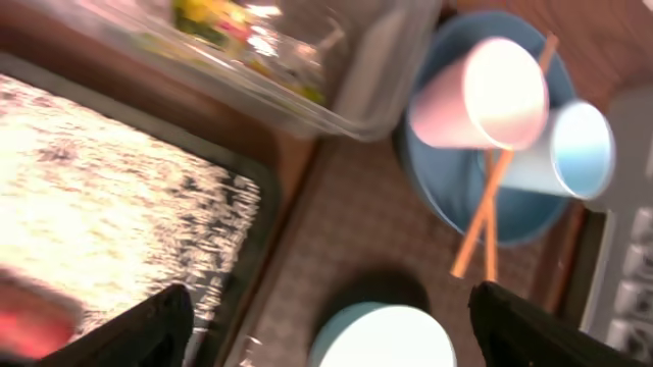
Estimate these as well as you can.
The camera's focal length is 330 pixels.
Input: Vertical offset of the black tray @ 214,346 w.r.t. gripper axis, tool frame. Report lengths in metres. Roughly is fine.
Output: down by 0.14
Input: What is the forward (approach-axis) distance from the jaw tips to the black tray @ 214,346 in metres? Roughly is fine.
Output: 0.09
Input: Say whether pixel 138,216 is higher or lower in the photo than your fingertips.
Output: higher
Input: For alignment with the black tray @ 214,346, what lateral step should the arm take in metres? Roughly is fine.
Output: left by 0.08
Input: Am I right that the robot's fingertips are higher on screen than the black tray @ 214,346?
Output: yes
